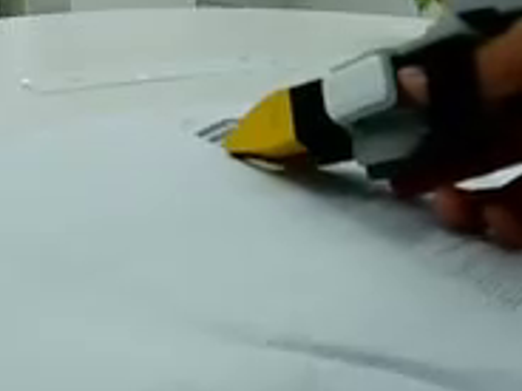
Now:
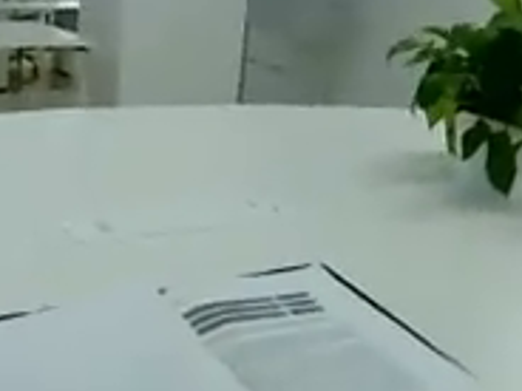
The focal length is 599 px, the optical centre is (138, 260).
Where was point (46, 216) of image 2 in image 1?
[2, 80]
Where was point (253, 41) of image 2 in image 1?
out of view
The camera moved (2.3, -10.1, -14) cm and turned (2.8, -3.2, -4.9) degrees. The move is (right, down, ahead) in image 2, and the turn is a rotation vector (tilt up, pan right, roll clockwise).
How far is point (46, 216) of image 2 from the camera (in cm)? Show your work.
Match in image 1: (2, 80)
Lens distortion: too large to triangulate
Depth by eye ≈ 68.9 cm
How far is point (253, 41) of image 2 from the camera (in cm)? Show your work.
Match in image 1: out of view, so can't triangulate
Depth by eye ≈ 386.0 cm
